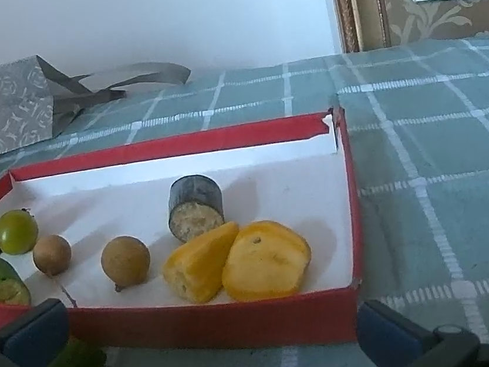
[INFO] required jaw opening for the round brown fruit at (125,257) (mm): 30
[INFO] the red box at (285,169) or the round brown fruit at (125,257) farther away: red box
